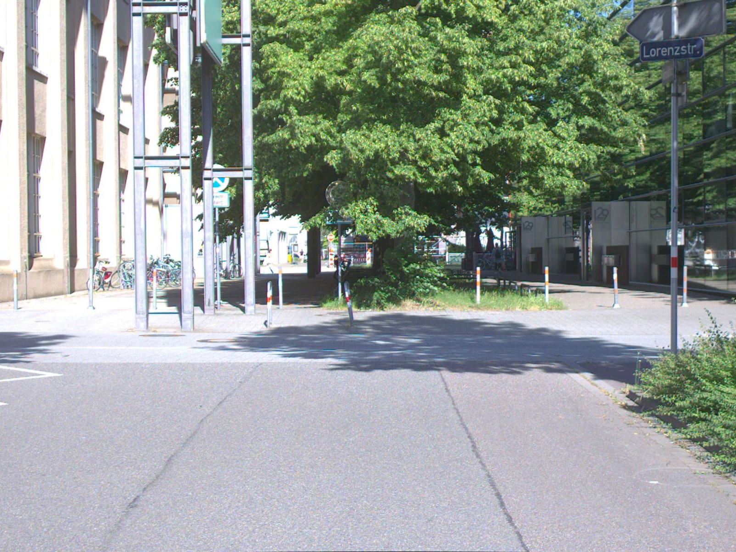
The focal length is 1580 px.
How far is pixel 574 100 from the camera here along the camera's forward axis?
37893 mm

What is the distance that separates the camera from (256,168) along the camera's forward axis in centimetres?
3326

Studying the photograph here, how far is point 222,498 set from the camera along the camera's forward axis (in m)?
9.32

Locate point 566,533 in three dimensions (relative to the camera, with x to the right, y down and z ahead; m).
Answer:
(1.05, 1.35, 8.34)

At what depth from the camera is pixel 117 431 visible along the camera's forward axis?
40.7 ft

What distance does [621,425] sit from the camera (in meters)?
12.7

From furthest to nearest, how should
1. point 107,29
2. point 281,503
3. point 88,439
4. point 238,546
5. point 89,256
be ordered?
point 107,29 → point 89,256 → point 88,439 → point 281,503 → point 238,546

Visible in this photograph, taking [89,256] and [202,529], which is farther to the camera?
[89,256]

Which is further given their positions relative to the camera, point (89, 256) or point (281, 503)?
point (89, 256)

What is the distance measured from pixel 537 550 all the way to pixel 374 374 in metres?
8.87

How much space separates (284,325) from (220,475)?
19296 millimetres

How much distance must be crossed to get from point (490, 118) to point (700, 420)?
20.4 metres

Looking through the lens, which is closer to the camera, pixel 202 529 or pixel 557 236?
pixel 202 529

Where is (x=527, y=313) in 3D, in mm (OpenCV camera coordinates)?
(3331, 779, 32881)

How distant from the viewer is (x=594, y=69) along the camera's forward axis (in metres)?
37.3

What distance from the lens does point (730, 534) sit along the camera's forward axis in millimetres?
8285

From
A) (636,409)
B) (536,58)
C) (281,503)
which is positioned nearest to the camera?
(281,503)

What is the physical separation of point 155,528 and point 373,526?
46.1 inches

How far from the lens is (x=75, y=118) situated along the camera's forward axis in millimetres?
47539

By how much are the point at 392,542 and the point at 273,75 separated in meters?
27.6

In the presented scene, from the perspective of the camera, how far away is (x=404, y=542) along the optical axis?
8.09m

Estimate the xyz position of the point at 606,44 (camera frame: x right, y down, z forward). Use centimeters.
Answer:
(553, -535, 3654)

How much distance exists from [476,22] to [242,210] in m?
12.4
